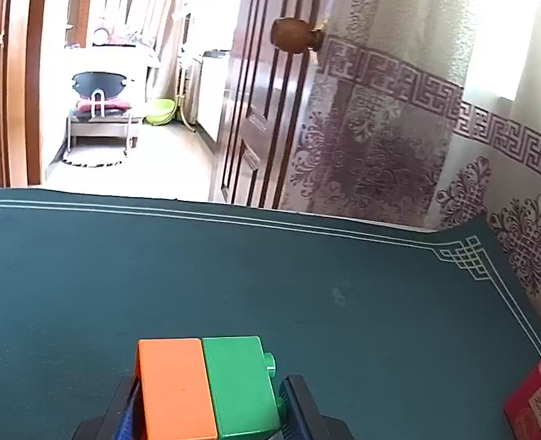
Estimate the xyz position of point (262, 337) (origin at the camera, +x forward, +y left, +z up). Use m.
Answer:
(0.275, 0.005, -0.086)

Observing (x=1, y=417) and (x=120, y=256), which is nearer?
(x=1, y=417)

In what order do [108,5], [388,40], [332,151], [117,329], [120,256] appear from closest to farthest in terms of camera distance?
[117,329], [120,256], [388,40], [332,151], [108,5]

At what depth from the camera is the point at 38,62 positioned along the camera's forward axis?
1795 mm

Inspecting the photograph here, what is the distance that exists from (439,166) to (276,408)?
488mm

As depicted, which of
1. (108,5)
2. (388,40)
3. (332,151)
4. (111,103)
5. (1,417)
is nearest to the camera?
(1,417)

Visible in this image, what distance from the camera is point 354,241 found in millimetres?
443

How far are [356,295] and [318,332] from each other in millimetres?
73

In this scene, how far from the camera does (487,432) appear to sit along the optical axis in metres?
0.235

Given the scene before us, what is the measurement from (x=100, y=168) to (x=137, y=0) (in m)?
2.540

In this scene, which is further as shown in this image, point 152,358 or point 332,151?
point 332,151

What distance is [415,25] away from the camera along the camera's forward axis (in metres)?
0.400

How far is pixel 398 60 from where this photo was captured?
16.36 inches

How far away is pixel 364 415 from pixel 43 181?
8.335ft

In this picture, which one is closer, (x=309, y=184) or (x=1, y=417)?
(x=1, y=417)

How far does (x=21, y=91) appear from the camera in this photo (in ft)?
3.616

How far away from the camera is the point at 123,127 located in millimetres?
3018

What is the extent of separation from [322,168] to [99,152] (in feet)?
9.617

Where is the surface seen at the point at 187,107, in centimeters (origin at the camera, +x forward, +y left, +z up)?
(410.3, 87.0, 126.8)

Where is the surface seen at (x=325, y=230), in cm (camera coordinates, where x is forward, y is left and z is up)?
(45.0, -6.4, -1.1)

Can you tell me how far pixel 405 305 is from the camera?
0.357 meters

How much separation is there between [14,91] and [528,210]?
1384mm

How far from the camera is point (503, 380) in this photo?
0.293 metres
